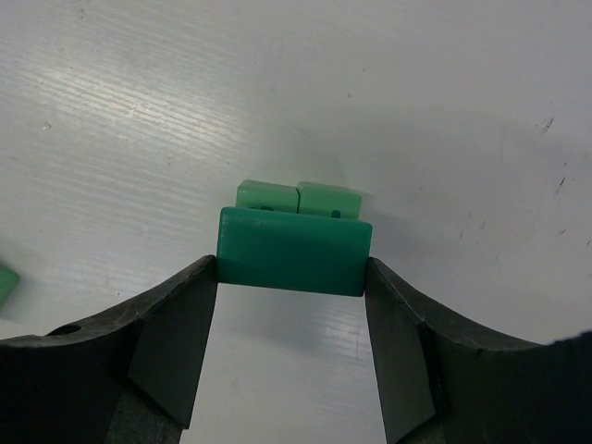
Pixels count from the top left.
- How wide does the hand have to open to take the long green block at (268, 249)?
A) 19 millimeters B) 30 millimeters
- B) 30 millimeters
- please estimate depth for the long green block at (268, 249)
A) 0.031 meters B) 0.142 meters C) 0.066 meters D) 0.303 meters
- B) 0.142 meters
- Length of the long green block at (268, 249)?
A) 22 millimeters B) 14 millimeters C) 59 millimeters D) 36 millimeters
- C) 59 millimeters
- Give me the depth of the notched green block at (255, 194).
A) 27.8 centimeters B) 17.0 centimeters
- B) 17.0 centimeters
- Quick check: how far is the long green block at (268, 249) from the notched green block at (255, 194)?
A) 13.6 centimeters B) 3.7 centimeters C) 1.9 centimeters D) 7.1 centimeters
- B) 3.7 centimeters
